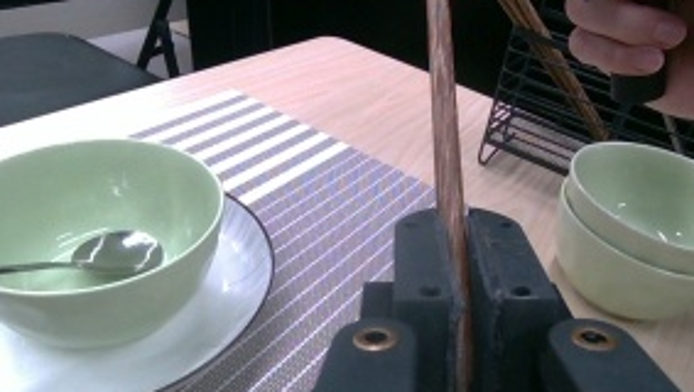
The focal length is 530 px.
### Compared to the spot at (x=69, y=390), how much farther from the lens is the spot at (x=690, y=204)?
~9.4 centimeters

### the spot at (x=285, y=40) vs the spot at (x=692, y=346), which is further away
the spot at (x=285, y=40)

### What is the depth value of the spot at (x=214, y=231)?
~26.3 centimeters

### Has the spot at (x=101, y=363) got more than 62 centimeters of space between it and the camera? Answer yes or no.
no

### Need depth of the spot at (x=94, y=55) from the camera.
~112.3 centimeters

